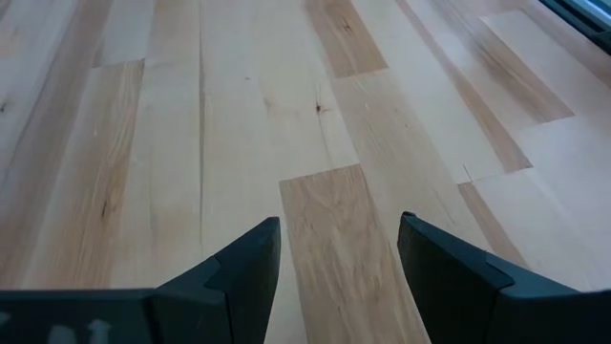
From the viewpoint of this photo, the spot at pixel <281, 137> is 19.4cm away.
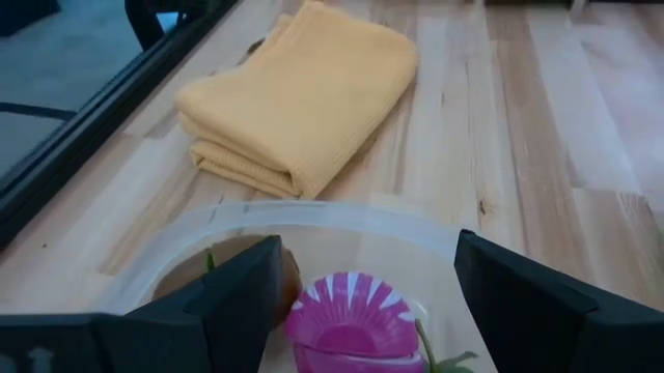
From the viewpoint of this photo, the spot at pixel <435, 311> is 18.3cm away.
